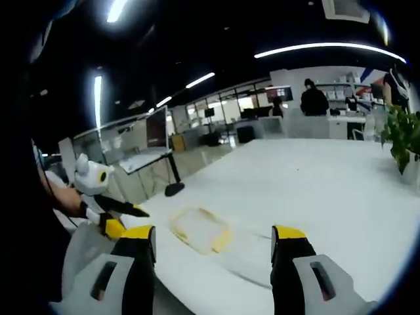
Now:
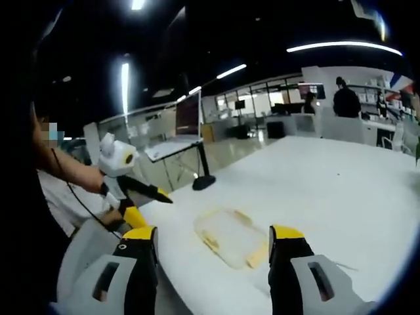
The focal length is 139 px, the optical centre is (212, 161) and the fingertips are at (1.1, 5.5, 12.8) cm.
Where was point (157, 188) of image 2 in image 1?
[132, 204]
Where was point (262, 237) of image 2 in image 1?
[225, 228]
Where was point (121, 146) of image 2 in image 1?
[95, 166]
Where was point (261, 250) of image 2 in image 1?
[224, 239]
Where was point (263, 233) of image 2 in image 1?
[226, 225]
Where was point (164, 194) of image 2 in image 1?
[139, 208]
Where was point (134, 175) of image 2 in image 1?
[109, 193]
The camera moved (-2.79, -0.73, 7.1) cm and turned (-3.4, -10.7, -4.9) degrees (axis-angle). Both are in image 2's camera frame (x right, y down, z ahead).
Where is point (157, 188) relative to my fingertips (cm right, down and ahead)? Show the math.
In image 1: (132, 204)
Lens distortion: too large to triangulate
Depth by eye ≈ 30.6 cm
Right of the camera ≈ -12.9 cm
Down from the camera ≈ 6.3 cm
Offset = (right, down, depth) - fingertips = (-12.9, 6.3, 30.6) - (1.1, 5.5, 12.8) = (-14.0, 0.8, 17.8) cm
Would closing now pinch that exact spot? no
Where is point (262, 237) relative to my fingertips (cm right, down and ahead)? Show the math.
In image 1: (225, 228)
Lens distortion: too large to triangulate
Depth by eye ≈ 25.4 cm
Right of the camera ≈ 10.9 cm
Down from the camera ≈ 16.4 cm
Offset = (right, down, depth) - fingertips = (10.9, 16.4, 25.4) - (1.1, 5.5, 12.8) = (9.8, 10.9, 12.6) cm
Would closing now pinch that exact spot? no
